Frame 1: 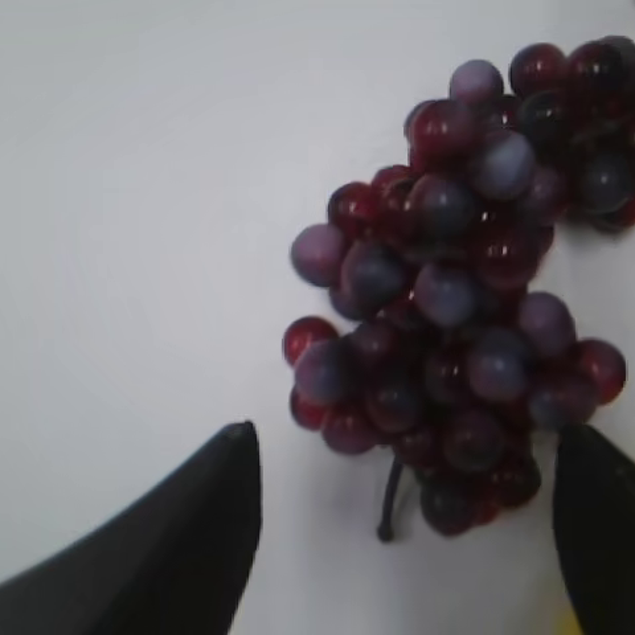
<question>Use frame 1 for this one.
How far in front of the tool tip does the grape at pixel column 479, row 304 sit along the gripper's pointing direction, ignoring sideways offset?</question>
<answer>Estimated 60 mm.</answer>
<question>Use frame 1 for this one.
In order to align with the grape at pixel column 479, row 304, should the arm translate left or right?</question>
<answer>It's right for the grape at pixel column 479, row 304.</answer>
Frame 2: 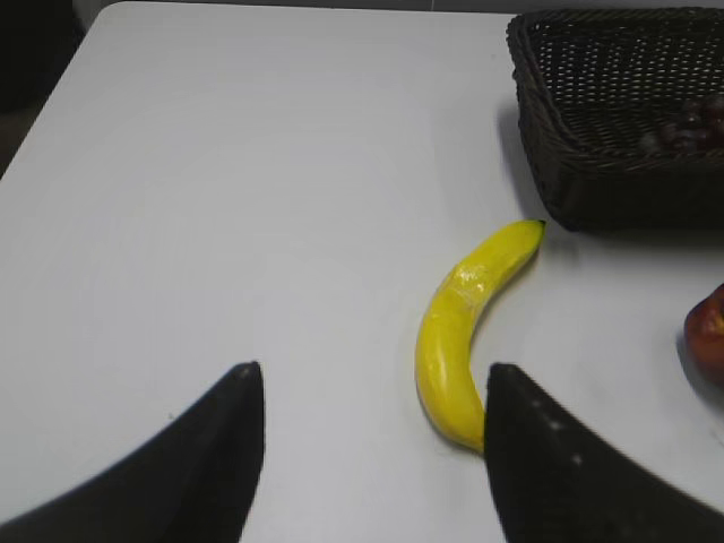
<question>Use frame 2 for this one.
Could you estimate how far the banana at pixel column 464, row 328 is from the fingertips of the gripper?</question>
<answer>About 256 mm from the banana at pixel column 464, row 328.</answer>
